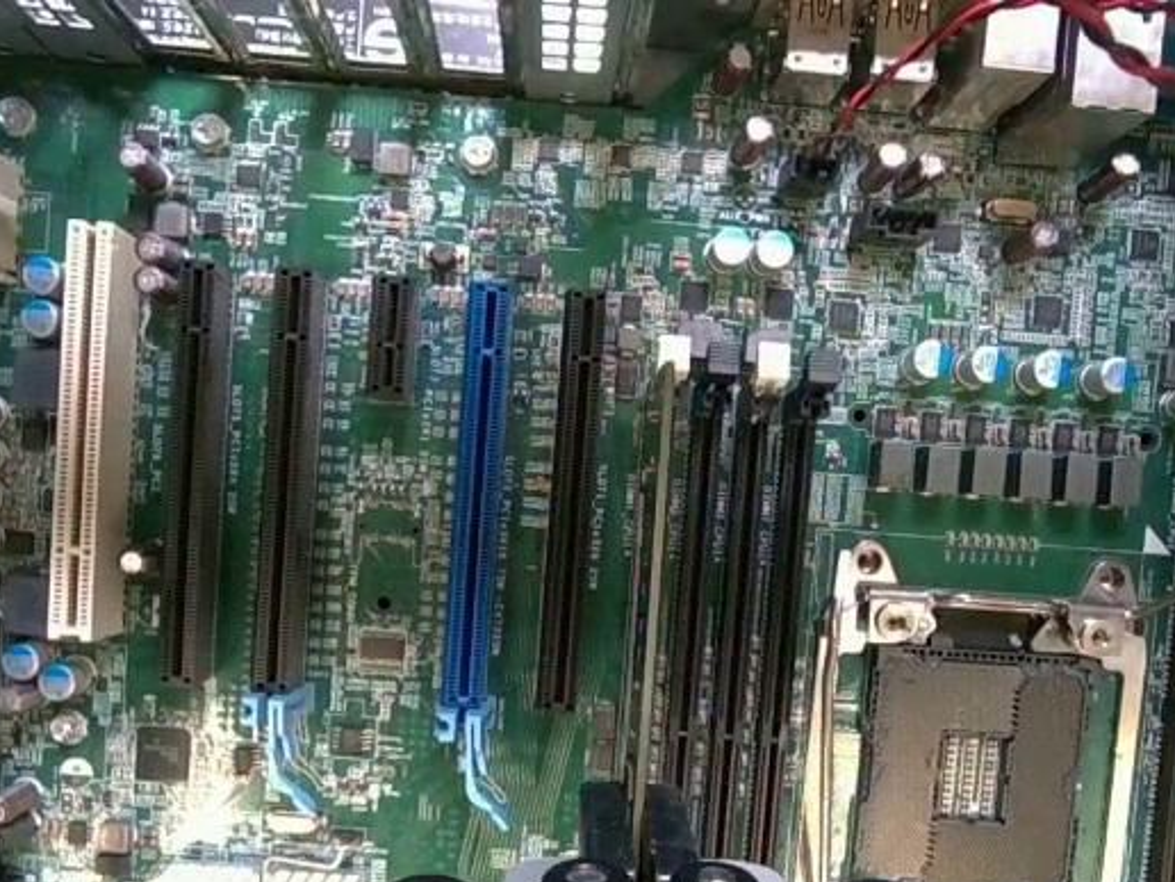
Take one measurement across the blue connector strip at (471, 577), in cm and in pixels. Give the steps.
Real size: about 10.6 cm
Opposite edges: (471, 800), (473, 283)
Apparent size = sqrt((473 - 471)^2 + (800 - 283)^2) = 517 px
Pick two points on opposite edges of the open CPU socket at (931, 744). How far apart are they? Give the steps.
Real size: about 7.6 cm
Opposite edges: (809, 735), (1136, 760)
Apparent size = sqrt((1136 - 809)^2 + (760 - 735)^2) = 328 px
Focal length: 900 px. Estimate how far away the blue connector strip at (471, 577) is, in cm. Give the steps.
Depth = focal length * real size / apparent size = 900 * 10.6 / 517 = 18.5 cm
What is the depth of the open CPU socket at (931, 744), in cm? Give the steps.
Depth = focal length * real size / apparent size = 900 * 7.6 / 328 = 20.9 cm
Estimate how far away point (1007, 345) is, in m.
0.20
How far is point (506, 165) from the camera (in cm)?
19.4
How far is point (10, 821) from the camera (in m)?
0.19
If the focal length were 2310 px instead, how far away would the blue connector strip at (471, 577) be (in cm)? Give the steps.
Depth = focal length * real size / apparent size = 2310 * 10.6 / 517 = 47.4 cm
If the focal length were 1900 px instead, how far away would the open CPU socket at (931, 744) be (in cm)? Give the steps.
Depth = focal length * real size / apparent size = 1900 * 7.6 / 328 = 44.0 cm
